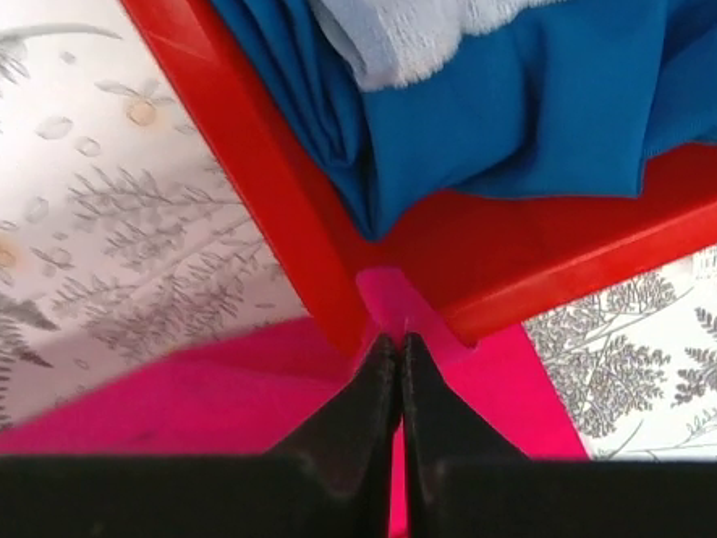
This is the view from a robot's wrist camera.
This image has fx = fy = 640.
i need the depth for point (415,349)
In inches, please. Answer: 5.1
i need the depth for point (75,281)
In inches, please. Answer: 9.5
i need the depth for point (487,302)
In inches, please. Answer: 6.2
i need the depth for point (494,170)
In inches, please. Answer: 7.2
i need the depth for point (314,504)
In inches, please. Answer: 1.6
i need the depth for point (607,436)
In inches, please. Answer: 11.5
